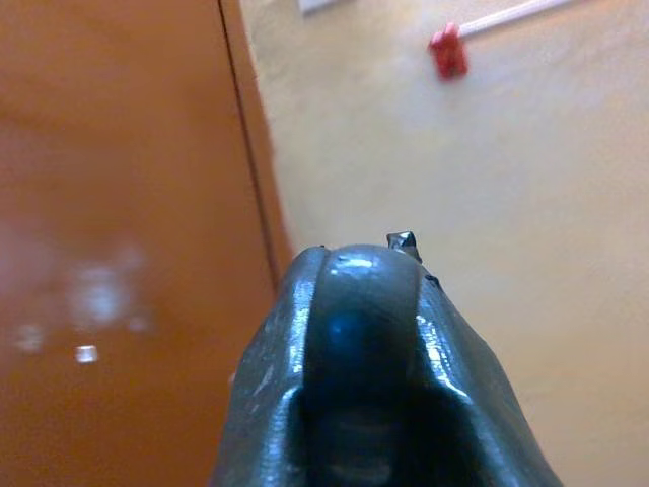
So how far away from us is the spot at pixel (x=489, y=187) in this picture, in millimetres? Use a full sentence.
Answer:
Looking through the camera, the spot at pixel (x=489, y=187) is about 537 mm away.
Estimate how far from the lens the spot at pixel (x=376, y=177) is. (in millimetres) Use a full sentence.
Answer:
The distance from the camera to the spot at pixel (x=376, y=177) is 579 mm.
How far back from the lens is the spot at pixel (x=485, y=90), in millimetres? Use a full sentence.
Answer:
The distance between the lens and the spot at pixel (x=485, y=90) is 536 mm.
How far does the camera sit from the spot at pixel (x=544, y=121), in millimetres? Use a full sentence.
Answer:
The camera is separated from the spot at pixel (x=544, y=121) by 520 mm.
